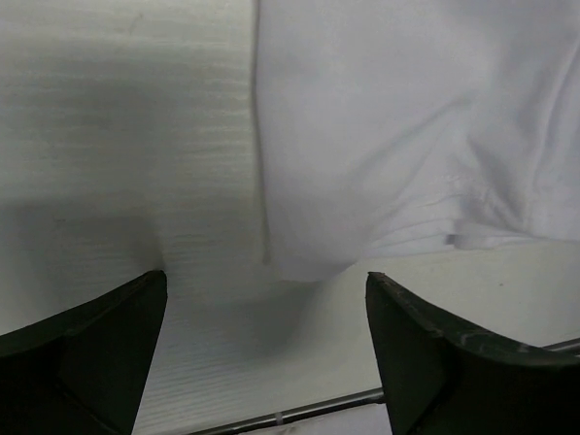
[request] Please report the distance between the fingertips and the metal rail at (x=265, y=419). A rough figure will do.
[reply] Close to 11 cm.
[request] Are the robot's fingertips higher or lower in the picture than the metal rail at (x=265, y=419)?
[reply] The robot's fingertips are higher in the picture.
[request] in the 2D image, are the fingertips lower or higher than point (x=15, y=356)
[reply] The fingertips are higher in the 2D image.
